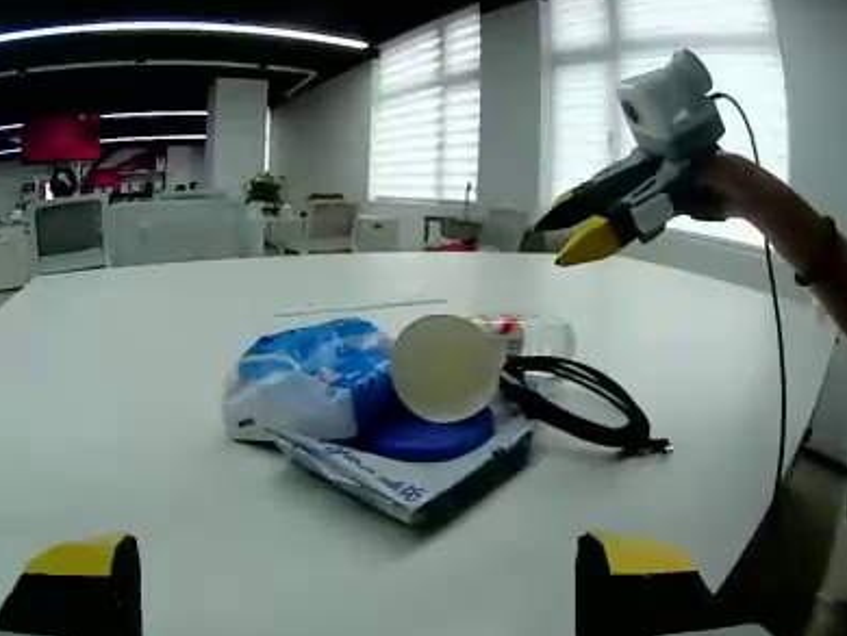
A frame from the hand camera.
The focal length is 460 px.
Measured across, the paper cup comes to 7.0 centimeters.
